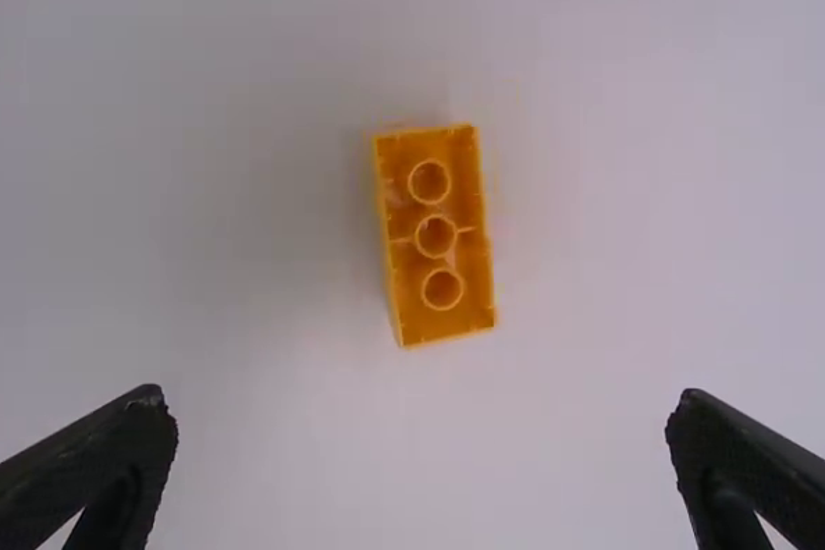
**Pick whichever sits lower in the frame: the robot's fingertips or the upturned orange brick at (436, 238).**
The robot's fingertips

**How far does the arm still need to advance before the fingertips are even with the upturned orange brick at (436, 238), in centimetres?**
Approximately 7.5 cm

